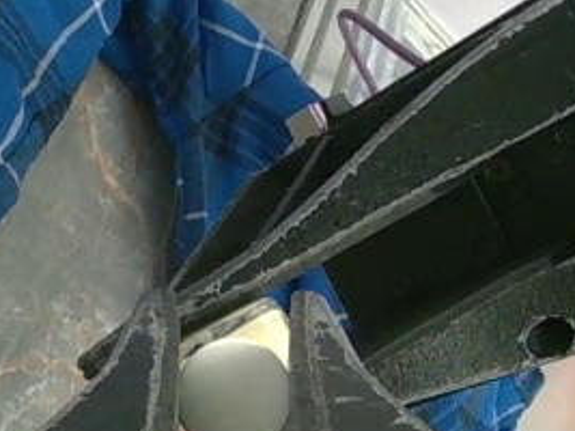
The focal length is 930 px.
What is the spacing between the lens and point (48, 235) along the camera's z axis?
1.494ft

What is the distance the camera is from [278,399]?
124 millimetres

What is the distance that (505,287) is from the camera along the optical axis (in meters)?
0.177

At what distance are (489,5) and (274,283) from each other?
0.689 m

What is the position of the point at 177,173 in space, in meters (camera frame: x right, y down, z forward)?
(-0.060, -0.023, 0.498)

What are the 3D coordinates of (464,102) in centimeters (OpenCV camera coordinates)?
(3.3, -2.2, 17.7)

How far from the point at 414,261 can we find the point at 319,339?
0.097 m

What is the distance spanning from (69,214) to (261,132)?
0.372 feet

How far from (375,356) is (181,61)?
0.354m

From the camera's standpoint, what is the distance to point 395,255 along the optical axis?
0.212 m

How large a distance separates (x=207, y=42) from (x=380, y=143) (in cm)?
35.2

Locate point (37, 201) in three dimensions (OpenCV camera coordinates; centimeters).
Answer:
(-12.4, -0.7, 45.8)

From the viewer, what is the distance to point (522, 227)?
0.201m

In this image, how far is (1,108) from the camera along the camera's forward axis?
404 mm

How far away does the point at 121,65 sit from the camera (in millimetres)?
518

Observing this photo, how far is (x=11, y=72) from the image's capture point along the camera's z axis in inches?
16.37

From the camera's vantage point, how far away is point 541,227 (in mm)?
199
